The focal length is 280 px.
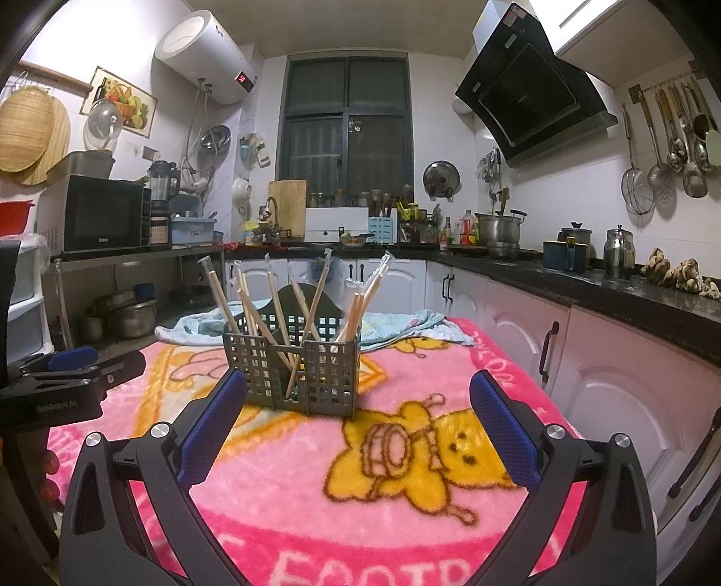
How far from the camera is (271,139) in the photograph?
6.530 ft

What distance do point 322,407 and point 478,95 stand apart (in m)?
1.652

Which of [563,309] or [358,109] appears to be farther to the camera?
[358,109]

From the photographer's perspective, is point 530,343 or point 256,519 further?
point 530,343

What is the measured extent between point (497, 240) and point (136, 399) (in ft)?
4.510

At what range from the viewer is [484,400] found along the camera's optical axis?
0.098m

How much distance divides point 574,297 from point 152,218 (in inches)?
57.26

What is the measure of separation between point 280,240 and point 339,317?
1.861 metres

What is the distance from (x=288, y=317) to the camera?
0.387 m

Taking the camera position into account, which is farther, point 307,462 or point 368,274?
point 368,274

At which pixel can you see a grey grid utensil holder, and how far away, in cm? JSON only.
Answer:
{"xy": [295, 371], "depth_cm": 33.2}

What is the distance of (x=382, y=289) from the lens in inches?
63.78

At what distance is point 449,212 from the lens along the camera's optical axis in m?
2.032

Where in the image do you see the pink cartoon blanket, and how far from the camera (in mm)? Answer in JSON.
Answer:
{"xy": [405, 496], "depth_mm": 202}

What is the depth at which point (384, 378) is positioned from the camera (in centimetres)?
43.8

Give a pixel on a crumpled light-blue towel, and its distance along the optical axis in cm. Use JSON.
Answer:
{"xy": [405, 325], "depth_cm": 65.8}

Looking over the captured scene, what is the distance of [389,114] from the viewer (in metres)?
2.020

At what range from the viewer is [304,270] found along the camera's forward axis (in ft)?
5.287

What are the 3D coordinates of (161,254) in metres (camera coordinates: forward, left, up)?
(0.990, 0.867, 0.183)

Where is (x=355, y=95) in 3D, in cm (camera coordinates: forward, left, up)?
(202.5, 2.4, 180.9)
